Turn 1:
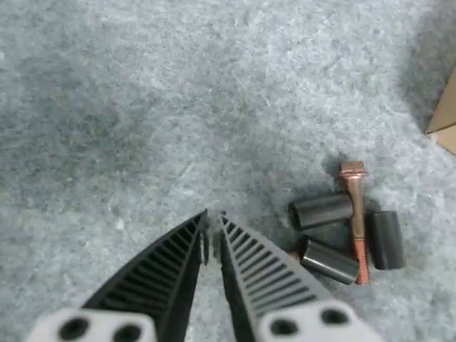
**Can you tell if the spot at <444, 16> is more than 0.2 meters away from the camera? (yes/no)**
Yes.

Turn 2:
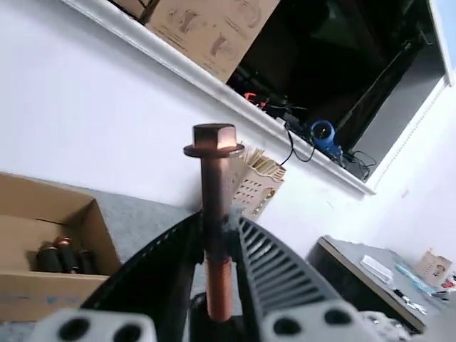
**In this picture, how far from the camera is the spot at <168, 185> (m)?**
0.663 meters.

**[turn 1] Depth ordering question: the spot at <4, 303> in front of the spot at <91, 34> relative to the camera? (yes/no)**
Yes.

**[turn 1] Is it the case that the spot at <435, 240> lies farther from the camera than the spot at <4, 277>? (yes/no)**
Yes.

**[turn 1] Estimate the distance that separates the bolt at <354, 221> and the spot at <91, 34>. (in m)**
0.197 meters.

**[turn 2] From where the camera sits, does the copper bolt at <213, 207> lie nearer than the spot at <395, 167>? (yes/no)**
Yes.

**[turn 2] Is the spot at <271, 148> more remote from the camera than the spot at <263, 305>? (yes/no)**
Yes.

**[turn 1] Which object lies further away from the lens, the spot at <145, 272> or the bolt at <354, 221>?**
The bolt at <354, 221>.

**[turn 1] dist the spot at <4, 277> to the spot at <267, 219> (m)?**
0.146 meters.

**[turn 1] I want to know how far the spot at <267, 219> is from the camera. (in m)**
0.195 meters.

